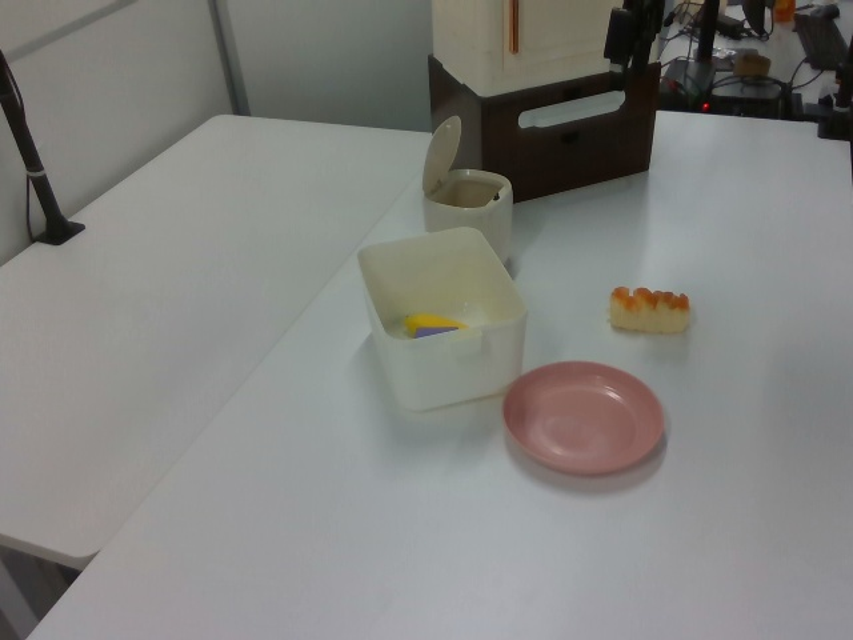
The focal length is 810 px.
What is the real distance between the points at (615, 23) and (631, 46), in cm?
4.2
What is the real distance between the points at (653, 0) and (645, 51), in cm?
7.4
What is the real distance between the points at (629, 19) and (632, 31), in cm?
4.5
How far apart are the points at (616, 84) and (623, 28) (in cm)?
7.6
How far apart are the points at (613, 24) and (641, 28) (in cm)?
4.8
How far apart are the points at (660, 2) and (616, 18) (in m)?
0.126
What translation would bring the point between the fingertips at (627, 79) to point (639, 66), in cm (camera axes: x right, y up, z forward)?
2.3, 2.6, 2.7
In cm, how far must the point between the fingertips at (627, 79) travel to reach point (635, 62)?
4.5
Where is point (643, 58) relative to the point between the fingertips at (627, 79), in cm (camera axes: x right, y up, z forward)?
2.6, 3.5, 1.8
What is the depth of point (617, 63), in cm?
102.9
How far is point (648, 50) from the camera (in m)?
1.102
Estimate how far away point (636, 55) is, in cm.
111.4
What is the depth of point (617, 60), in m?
1.014
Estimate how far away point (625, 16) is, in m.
0.985
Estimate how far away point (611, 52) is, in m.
1.013
